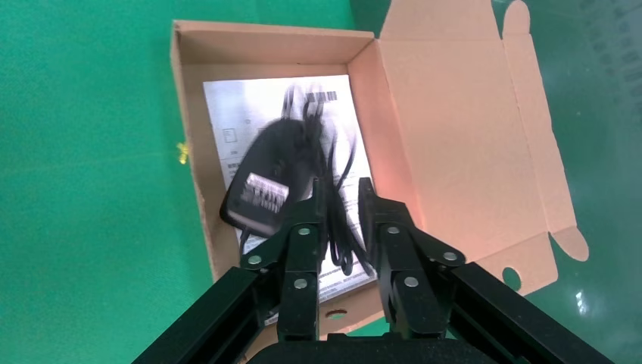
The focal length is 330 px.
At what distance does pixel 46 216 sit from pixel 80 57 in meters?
0.116

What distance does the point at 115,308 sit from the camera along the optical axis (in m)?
0.227

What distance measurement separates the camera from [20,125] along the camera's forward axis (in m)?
0.218

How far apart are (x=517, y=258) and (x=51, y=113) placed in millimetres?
422

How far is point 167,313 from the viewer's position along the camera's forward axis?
240 millimetres

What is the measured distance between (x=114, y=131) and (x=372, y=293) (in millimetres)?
246

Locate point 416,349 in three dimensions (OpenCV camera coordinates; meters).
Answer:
(0.018, 0.032, 0.063)

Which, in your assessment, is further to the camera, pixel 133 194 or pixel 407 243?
pixel 133 194

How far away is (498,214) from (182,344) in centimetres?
33.8

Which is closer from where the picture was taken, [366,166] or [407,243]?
[407,243]

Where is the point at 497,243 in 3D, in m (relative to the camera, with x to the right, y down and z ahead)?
(0.174, 0.057, 0.328)

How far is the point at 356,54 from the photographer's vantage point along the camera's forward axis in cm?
32.2

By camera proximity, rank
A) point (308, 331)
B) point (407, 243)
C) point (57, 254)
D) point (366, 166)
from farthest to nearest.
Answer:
1. point (366, 166)
2. point (57, 254)
3. point (407, 243)
4. point (308, 331)

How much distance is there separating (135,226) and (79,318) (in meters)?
0.067

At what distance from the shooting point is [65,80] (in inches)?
9.16

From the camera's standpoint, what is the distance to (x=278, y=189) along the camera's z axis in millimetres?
243

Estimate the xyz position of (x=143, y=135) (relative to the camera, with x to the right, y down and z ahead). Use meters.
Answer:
(-0.137, -0.038, 0.250)

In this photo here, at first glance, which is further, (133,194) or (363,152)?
(363,152)

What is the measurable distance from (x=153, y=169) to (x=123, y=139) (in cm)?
3.0

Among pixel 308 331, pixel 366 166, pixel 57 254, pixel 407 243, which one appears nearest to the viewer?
pixel 308 331

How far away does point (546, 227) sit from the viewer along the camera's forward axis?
37.0 cm

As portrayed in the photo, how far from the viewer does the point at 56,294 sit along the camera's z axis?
0.214 meters

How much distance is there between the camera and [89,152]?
233 mm
